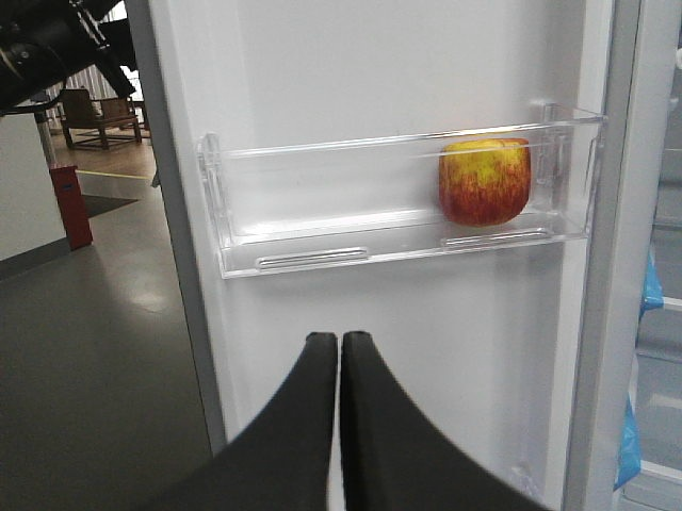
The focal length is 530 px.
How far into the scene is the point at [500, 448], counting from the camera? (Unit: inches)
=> 21.6 inches
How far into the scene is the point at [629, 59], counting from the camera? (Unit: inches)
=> 16.0 inches
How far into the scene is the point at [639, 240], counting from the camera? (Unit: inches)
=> 18.8 inches
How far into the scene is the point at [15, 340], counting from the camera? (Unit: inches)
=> 97.5 inches
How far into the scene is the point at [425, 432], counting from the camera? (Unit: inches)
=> 3.0 inches
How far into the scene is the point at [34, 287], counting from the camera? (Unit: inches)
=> 119.3 inches
